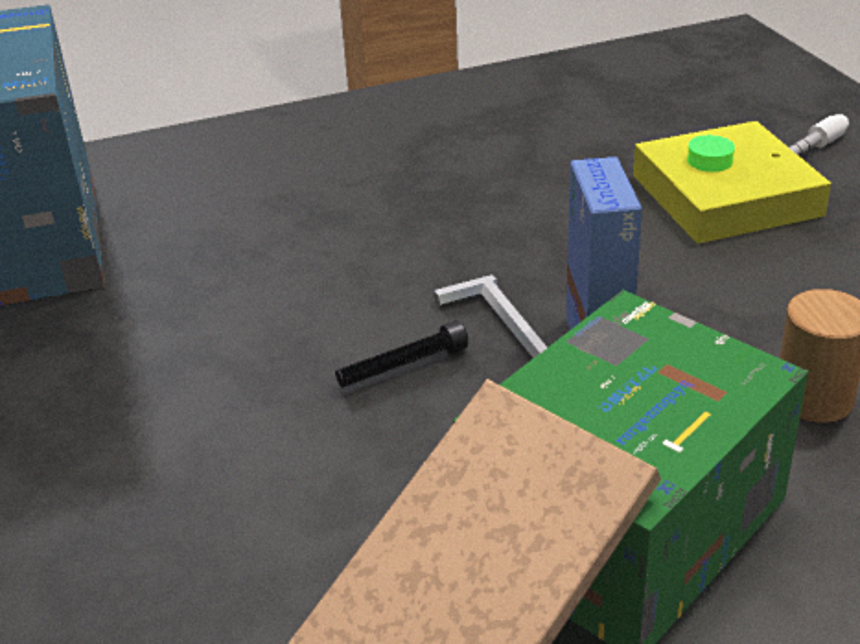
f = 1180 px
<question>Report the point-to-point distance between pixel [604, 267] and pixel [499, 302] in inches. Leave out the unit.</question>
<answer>2.9</answer>
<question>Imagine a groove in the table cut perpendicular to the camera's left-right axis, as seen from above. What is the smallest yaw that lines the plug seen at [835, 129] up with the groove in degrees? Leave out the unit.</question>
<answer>50</answer>
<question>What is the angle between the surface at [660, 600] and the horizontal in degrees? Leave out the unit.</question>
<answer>90</answer>
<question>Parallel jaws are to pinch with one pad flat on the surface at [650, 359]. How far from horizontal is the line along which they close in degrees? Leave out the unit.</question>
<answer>90</answer>
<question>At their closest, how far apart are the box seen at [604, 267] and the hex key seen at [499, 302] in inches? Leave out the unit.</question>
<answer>0.3</answer>
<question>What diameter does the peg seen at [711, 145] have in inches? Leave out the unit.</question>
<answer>0.9</answer>
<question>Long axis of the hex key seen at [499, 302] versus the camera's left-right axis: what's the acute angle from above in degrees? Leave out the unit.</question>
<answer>68</answer>
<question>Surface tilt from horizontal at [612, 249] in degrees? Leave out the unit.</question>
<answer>90</answer>
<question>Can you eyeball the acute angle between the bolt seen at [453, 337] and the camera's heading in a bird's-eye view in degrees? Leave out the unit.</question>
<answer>64</answer>
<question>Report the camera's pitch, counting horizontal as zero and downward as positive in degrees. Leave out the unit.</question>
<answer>36</answer>
